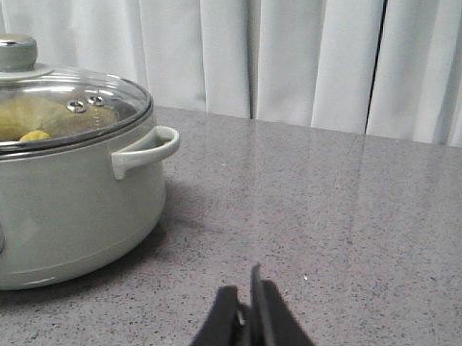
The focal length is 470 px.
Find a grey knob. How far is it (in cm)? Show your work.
Position in the image: (6, 52)
Edge pixels: (8, 34), (8, 71)
Size in the image = 71 - 34 = 37 px
Physical size ≈ 3.6 cm
Depth = focal length * physical size / size in the image = 470 * 3.6 / 37 = 45.7 cm
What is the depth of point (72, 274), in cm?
40.5
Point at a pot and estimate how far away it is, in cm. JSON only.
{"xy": [51, 186], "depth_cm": 36.2}
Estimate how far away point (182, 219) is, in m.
0.53
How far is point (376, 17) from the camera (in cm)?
69.4
